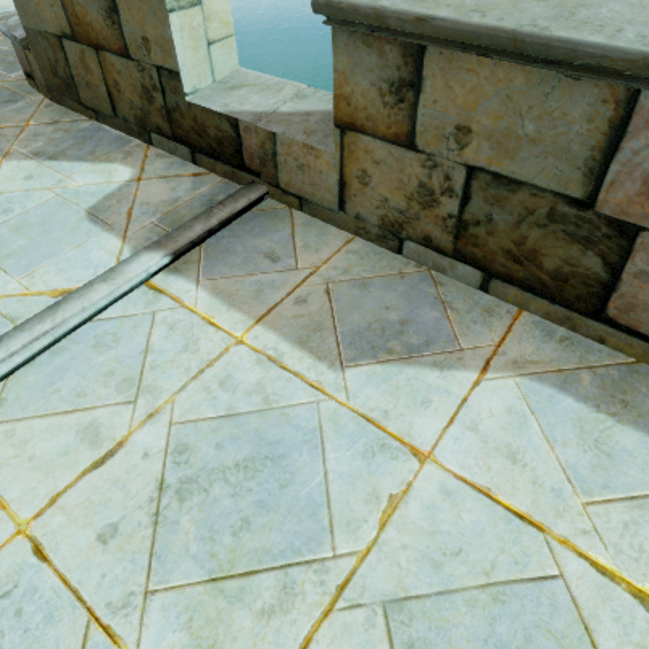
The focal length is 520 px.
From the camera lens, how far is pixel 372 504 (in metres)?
2.22

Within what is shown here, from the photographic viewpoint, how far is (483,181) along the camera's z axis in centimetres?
255

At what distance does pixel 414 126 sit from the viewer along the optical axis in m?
2.59

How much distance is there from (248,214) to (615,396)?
249 cm

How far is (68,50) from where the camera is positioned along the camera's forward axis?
14.1ft

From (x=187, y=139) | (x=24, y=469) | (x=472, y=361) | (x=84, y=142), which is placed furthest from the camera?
(x=84, y=142)

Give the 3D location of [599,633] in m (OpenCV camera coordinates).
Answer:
(0.94, 1.03, 1.91)

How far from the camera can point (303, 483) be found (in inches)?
89.9

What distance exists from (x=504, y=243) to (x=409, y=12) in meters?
1.26

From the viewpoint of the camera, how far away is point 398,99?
2.55 m

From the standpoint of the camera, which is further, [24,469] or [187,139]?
[187,139]

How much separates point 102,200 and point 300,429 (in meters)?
2.50

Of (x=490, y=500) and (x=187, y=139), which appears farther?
(x=187, y=139)

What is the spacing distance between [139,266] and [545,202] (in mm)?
2311

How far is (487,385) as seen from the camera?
259cm

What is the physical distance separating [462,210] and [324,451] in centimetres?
144

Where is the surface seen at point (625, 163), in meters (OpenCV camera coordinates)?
(1.26, -0.68, 2.08)

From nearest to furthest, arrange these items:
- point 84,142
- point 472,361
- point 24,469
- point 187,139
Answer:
1. point 24,469
2. point 472,361
3. point 187,139
4. point 84,142

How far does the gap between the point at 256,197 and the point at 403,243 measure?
1.16m

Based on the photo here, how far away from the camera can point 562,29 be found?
1.90 metres

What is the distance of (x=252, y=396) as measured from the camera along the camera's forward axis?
2584 mm

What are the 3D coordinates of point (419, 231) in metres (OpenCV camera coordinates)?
(0.57, -0.57, 3.03)

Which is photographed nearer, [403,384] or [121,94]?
[403,384]
